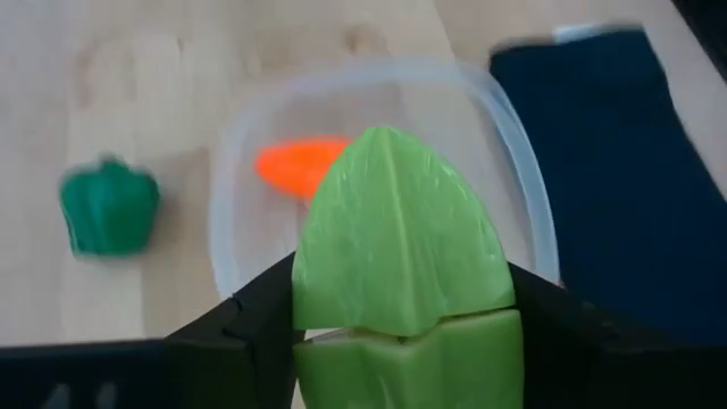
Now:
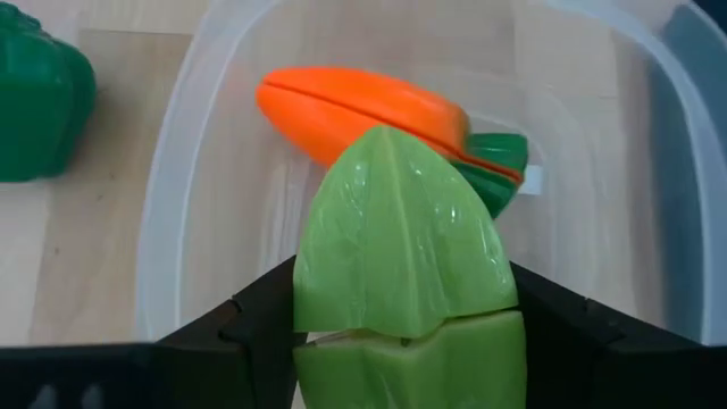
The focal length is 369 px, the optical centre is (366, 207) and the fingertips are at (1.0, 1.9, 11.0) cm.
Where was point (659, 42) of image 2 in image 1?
[492, 98]
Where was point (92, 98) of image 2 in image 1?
[157, 201]
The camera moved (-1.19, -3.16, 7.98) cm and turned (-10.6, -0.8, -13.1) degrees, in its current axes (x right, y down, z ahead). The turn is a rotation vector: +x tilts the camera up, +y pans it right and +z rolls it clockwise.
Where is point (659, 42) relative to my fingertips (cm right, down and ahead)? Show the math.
Same point in image 1: (492, 98)
Lens distortion: small
Corrected for the turn = (492, 98) rotated by (10.6, 0.8, 13.1) degrees = (538, 54)
Disparity in x = 538 − 659 = -121 px
Pixels from centre = 538 − 366 = 172 px
Depth = (focal length × move right − pixels from centre × move ahead) ÷ disparity = (369 × (-1.19) − 172 × 7.98) ÷ (-121) = (-439.11 − 1372.56) ÷ (-121) = -1811.67 ÷ (-121) = 15.0 cm
Right of the camera ≈ 12.1 cm
Down from the camera ≈ -6.8 cm
From the fingertips = (right, down, depth) − fingertips = (12.1, -6.8, 15.0) − (1.0, 1.9, 11.0) = (11.1, -8.7, 4.0) cm
Between the fingers? no
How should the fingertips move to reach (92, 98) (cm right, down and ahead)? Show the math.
Same point in image 1: (157, 201)
Lens distortion: small
Corrected for the turn = (157, 201) rotated by (10.6, 0.8, 13.1) degrees = (172, 84)
Disparity in x = 172 − 92 = 80 px
Pixels from centre = 172 − 366 = -194 px
Depth = (focal length × move right − pixels from centre × move ahead) ÷ disparity = (369 × (-1.19) − (-194) × 7.98) ÷ 80 = (-439.11 − (-1548.12)) ÷ 80 = 1109.01 ÷ 80 = 13.9 cm
Right of the camera ≈ -10.5 cm
Down from the camera ≈ -4.2 cm
From the fingertips = (right, down, depth) − fingertips = (-10.5, -4.2, 13.9) − (1.0, 1.9, 11.0) = (-11.5, -6.1, 2.9) cm
Between the fingers? no
